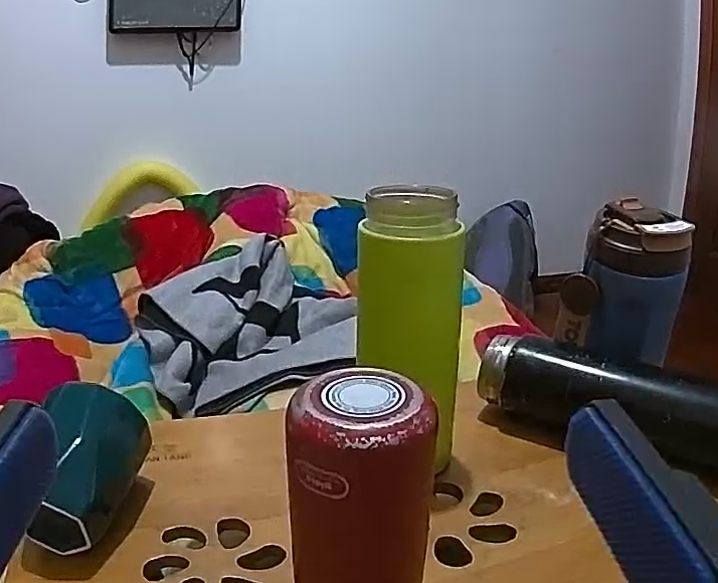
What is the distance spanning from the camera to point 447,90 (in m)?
2.070

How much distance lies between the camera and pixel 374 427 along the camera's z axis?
0.223 metres

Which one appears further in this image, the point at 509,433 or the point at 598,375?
the point at 509,433

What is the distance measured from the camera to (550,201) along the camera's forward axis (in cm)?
236.3

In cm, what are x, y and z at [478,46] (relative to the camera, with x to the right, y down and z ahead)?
(43.4, -85.7, 204.5)

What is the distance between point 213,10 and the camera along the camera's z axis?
1.676 metres

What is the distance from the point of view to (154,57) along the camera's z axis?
1.737 meters

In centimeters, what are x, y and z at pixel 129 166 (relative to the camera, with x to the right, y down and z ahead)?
(-72.7, -39.1, 183.8)

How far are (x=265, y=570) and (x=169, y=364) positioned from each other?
18.65 inches

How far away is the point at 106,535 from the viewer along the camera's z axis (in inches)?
12.64

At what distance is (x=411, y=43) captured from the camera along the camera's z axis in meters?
1.970

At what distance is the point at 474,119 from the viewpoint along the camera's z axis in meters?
2.140

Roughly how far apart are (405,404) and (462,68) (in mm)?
2025

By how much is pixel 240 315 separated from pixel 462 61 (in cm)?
157.3

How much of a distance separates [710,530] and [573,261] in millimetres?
2577

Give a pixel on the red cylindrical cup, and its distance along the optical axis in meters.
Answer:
(361, 502), 0.226 meters

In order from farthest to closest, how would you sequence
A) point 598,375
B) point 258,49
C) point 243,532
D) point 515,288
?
1. point 515,288
2. point 258,49
3. point 598,375
4. point 243,532

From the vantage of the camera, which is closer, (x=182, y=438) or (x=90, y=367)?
(x=182, y=438)
